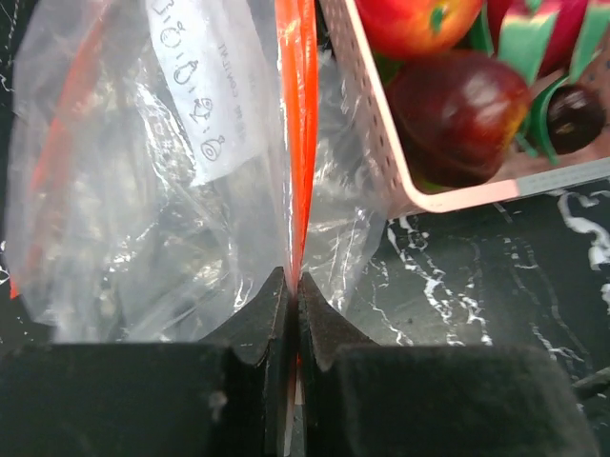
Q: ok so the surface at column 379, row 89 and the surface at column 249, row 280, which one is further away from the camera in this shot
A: The surface at column 249, row 280
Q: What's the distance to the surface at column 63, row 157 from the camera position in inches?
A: 11.2 inches
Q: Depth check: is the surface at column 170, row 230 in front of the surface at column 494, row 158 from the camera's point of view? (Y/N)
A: N
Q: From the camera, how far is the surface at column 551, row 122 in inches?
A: 10.7 inches
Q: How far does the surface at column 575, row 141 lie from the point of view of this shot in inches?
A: 10.7 inches
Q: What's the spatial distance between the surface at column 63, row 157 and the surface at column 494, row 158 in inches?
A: 11.8 inches
